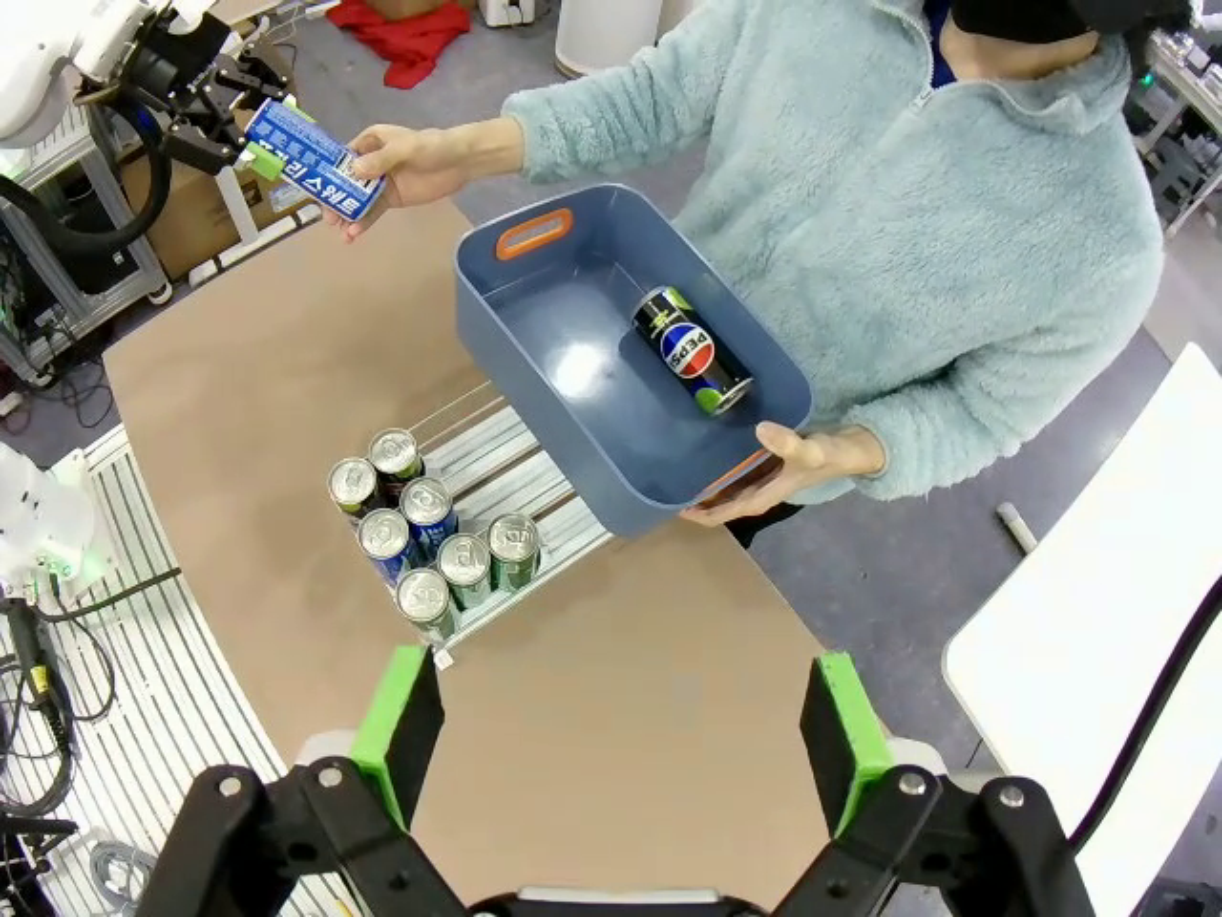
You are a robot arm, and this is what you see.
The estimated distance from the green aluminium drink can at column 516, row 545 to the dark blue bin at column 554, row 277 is 0.27 m.
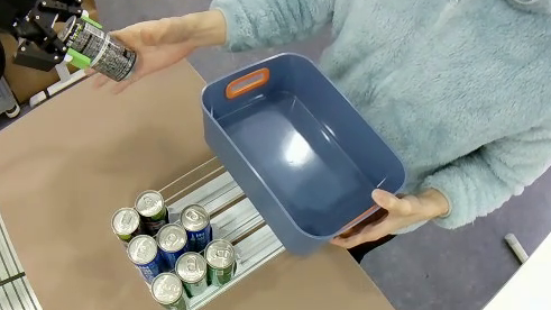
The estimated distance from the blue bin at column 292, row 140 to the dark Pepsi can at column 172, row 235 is 0.25 m.
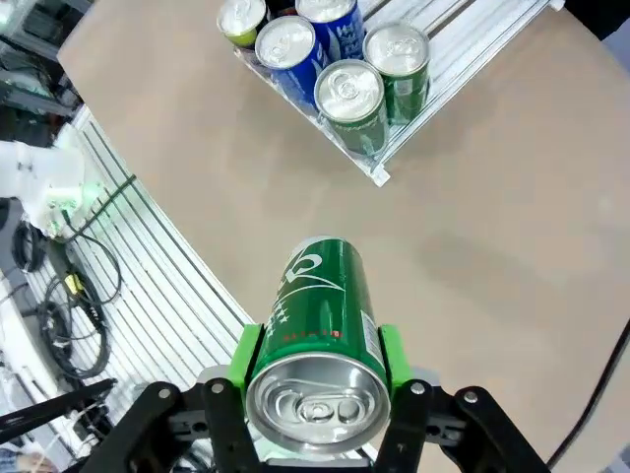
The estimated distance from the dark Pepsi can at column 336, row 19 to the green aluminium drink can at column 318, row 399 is 0.27 m.
